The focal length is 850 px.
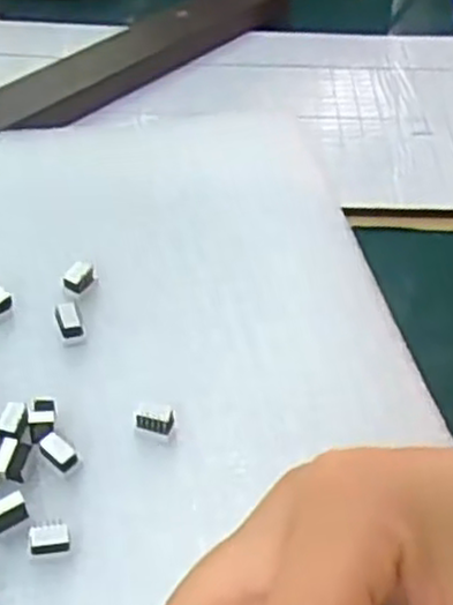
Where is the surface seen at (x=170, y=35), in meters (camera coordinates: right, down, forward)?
(-0.030, -0.139, 0.451)

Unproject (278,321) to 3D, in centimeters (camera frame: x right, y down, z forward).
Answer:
(2.0, 0.7, 32.8)

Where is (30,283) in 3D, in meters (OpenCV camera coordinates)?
(-0.074, -0.007, 0.322)

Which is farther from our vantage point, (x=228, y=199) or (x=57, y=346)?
(x=228, y=199)

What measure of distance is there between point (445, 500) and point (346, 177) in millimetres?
246

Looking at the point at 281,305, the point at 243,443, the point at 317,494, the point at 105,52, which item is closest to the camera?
the point at 317,494

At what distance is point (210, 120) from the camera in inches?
16.41

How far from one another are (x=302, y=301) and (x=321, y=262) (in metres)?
0.024

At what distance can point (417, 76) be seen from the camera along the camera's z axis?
462 mm

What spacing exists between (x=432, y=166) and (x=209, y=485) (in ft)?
0.684

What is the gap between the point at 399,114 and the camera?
1.422 ft

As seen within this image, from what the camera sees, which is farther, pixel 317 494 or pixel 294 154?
pixel 294 154

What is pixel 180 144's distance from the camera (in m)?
0.396

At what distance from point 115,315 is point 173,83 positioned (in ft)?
0.551

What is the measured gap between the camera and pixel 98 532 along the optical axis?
0.258 m

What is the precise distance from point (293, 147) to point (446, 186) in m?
0.073

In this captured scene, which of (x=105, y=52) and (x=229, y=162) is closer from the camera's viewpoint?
(x=229, y=162)

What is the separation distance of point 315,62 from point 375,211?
125 millimetres

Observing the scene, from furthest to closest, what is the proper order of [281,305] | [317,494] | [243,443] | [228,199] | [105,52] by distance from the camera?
1. [105,52]
2. [228,199]
3. [281,305]
4. [243,443]
5. [317,494]

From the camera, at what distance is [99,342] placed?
1.018ft

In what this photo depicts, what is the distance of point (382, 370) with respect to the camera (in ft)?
1.029

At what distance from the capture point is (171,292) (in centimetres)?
33.3

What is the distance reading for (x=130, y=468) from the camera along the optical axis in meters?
0.276
